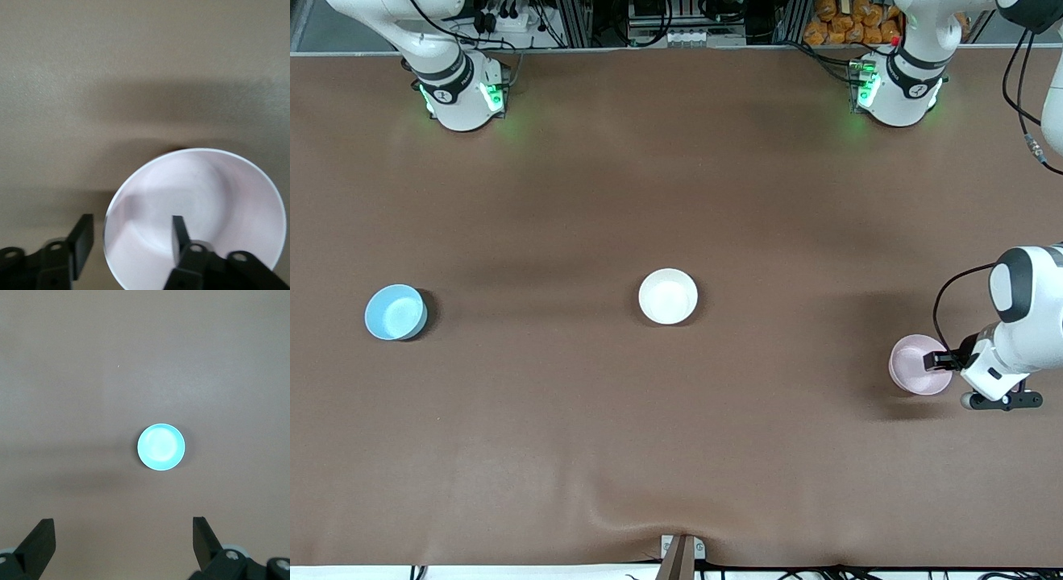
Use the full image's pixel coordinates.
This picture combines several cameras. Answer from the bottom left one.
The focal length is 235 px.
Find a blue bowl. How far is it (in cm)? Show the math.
Location: (161, 447)
Edges: (137, 443), (184, 451)
Span in pixels = √((184 − 137)² + (451 − 443)²) = 48 px
Physical span ≈ 12.4 cm
Depth = focal length × physical span / span in pixels = 235 × 12.4 / 48 = 60.7 cm
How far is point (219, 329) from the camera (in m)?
0.601
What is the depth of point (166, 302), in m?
0.596
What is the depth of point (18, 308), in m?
0.604
